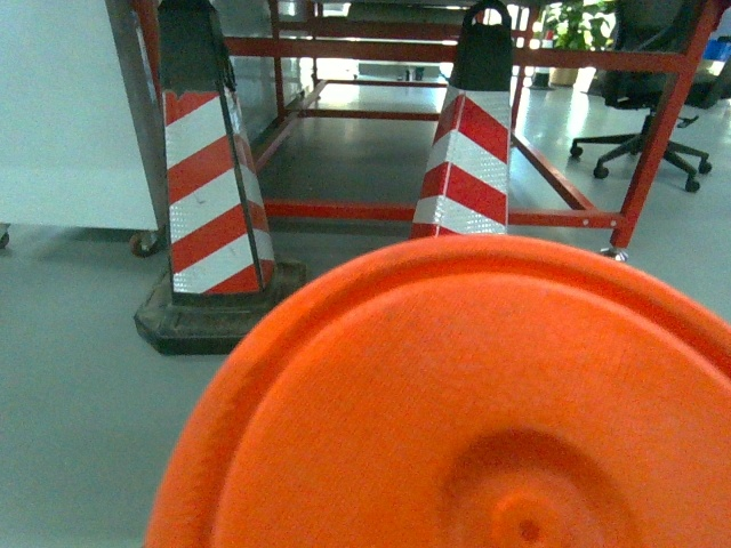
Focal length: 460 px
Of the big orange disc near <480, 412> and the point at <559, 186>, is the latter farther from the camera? Yes
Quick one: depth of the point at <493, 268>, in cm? Looks like 10.7 cm.
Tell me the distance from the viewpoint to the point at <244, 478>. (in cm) Estimated at 9.6 cm.
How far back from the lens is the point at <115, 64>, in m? 1.044 m, roughly.
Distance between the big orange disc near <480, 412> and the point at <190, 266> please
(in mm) Looks like 947 mm.
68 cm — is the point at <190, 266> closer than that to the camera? No
